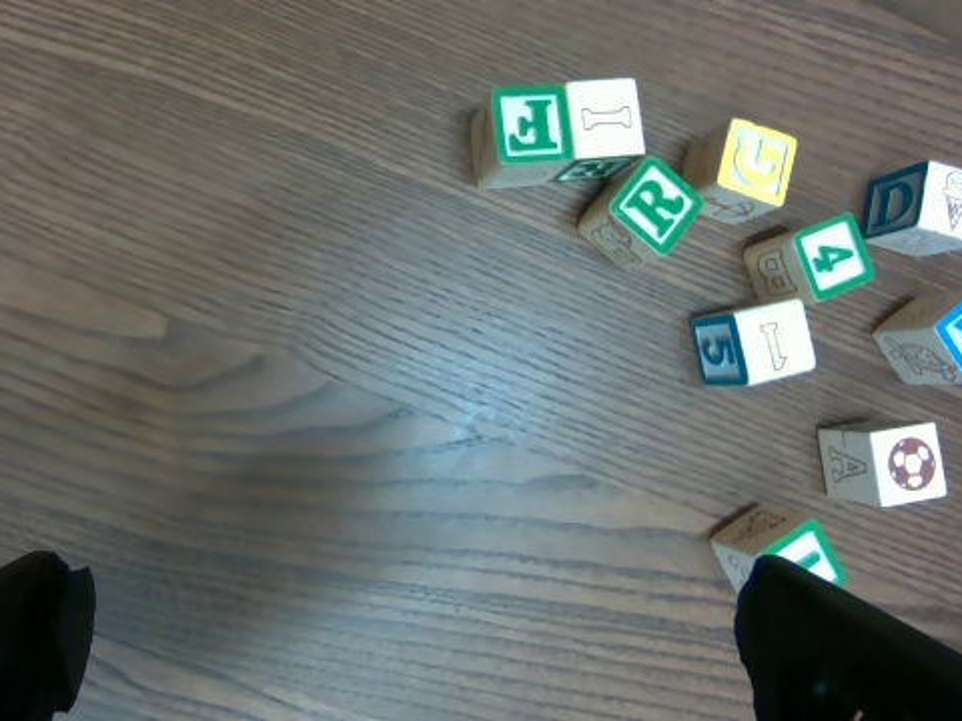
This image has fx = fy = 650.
How far forward along the gripper's axis does the ball cube seen at column 880, row 457 sit relative to the gripper's fingertips? In centimeters, please.
14.5 centimeters
How far do I need to slide sideways to line up with the ball cube seen at column 880, row 457? In centimeters, please.
19.6 centimeters to the right
